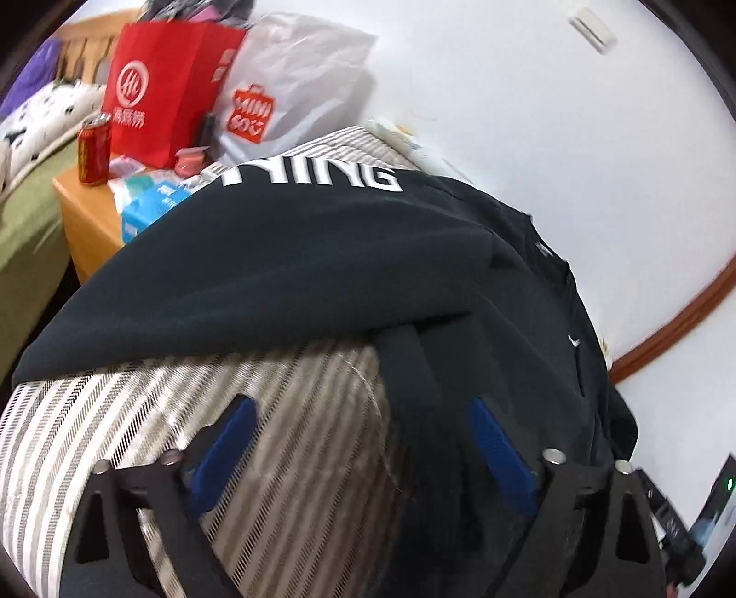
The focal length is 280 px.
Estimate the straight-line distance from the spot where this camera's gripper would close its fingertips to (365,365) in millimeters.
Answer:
18

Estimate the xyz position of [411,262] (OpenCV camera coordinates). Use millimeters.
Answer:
(32, -38, 187)

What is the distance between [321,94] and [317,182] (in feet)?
0.84

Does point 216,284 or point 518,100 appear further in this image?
point 518,100

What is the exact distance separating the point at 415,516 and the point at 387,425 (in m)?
0.05

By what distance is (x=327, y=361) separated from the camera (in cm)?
13.4

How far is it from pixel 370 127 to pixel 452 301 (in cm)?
36.8

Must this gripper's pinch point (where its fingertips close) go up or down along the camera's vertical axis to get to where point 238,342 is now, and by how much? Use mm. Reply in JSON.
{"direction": "up", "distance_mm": 25}

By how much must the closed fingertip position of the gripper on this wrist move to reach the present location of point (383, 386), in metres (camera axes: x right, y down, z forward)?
(0.010, 0.001, 0.014)

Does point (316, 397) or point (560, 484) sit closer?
point (560, 484)

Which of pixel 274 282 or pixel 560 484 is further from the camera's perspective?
pixel 274 282

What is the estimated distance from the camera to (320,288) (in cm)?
14.7

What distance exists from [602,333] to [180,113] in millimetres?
1004

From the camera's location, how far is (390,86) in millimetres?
373

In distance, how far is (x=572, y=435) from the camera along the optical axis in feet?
0.76

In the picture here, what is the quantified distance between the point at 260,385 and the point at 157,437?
0.05 meters

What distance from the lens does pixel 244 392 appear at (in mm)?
103

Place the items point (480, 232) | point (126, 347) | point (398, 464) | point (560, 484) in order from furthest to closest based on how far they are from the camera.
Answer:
point (480, 232) > point (398, 464) > point (126, 347) > point (560, 484)

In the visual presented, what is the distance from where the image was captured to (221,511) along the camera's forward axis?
72 millimetres

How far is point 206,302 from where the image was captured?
112 millimetres

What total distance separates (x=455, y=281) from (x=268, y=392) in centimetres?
15.4

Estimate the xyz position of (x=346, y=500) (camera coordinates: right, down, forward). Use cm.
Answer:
(-0.8, 7.6, 10.0)

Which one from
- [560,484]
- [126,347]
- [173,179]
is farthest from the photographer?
[173,179]

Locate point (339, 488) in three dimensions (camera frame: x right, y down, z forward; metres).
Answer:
(-0.010, 0.071, 0.102)

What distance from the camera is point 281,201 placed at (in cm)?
18.2

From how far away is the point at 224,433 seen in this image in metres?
0.07

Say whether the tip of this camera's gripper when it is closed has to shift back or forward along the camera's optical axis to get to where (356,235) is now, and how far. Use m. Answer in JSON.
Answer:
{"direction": "forward", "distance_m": 0.063}
